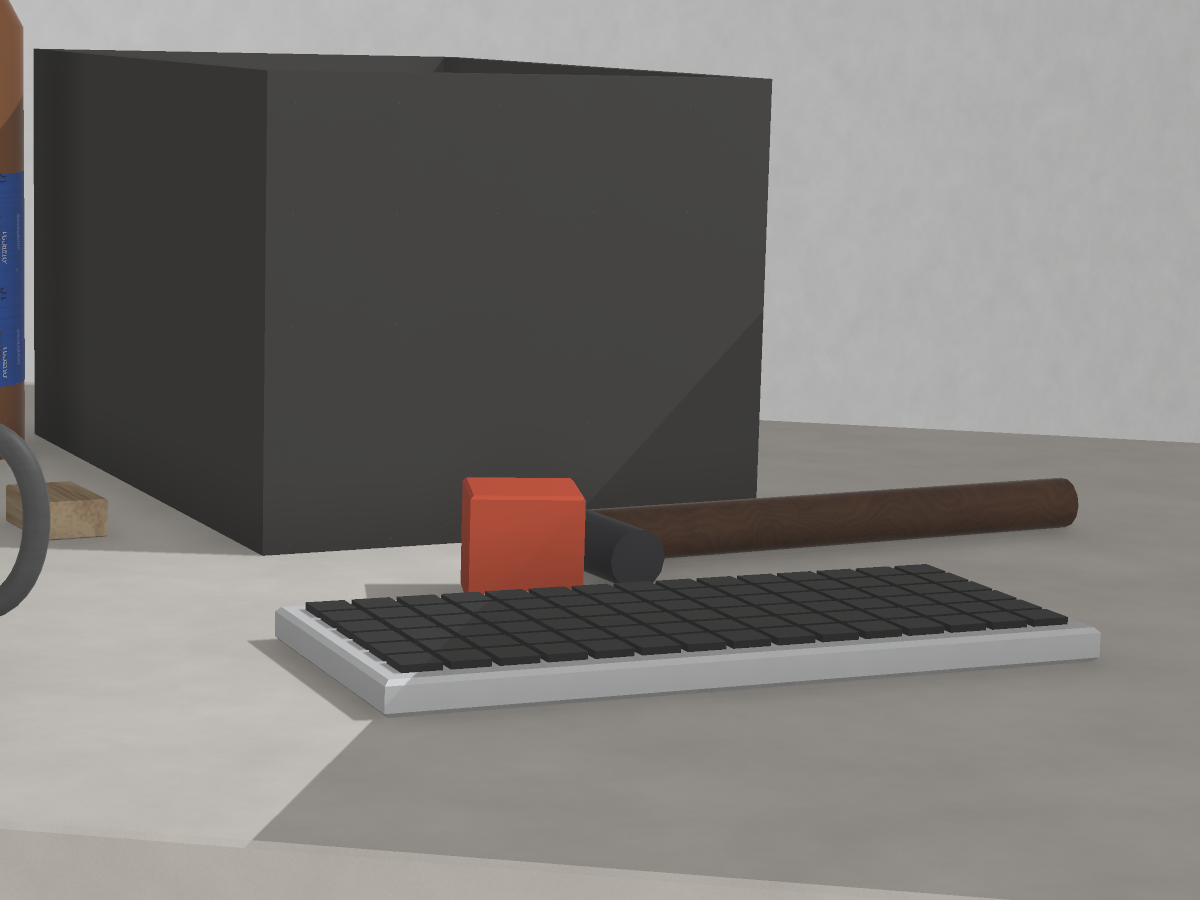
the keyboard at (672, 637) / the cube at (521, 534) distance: 5.3 inches
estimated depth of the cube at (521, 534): 46.2 inches
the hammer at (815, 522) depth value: 51.9 inches
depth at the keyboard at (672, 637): 41.7 inches
